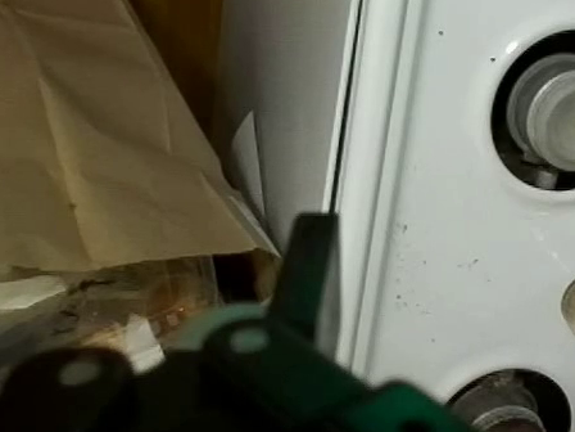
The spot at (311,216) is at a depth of 15.2 centimetres.
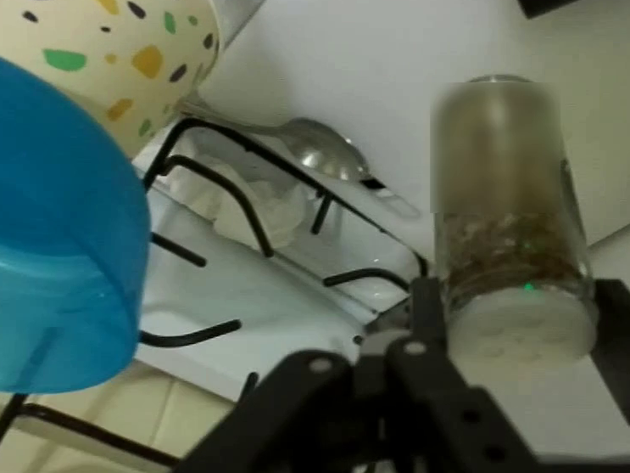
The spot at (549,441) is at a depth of 40.5 centimetres.
